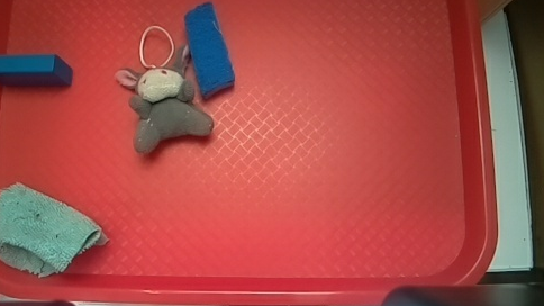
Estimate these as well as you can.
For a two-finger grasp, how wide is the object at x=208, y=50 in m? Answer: 0.028
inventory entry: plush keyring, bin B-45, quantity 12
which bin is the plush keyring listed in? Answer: bin B-45
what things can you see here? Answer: a plush animal, two blue blocks, a cloth and a red tray
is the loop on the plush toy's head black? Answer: no, it's white
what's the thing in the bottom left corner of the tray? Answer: it's a folded, light teal cloth.
